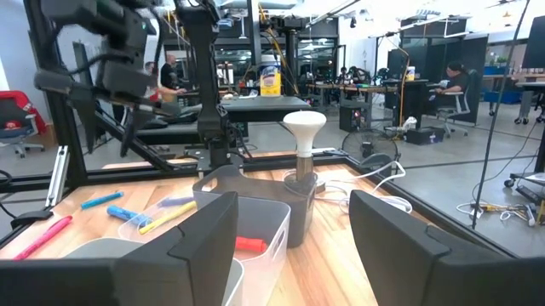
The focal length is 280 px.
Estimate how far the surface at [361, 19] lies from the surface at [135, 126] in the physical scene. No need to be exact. About 5.6 meters
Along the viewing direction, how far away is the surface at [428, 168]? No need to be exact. About 3.2 meters
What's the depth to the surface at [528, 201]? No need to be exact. About 2.4 meters
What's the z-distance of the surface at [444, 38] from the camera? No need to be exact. About 4.7 meters
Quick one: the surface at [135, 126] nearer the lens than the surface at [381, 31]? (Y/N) Y
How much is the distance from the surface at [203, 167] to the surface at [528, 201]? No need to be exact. About 2.9 meters
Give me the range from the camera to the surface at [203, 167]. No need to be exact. About 0.7 meters
